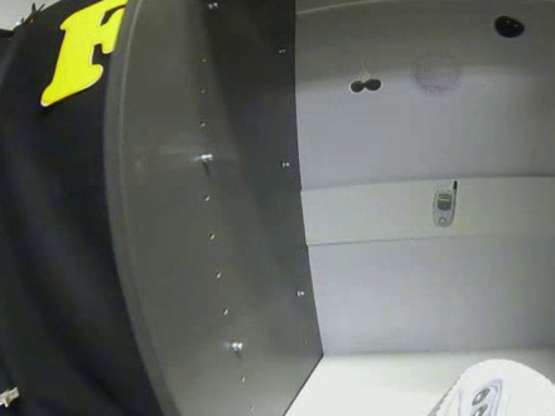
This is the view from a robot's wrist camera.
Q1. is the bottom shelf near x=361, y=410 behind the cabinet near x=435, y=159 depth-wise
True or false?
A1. false

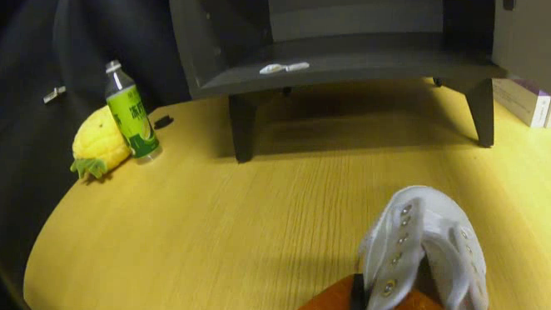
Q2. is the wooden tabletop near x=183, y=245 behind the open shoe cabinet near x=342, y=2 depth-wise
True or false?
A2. false

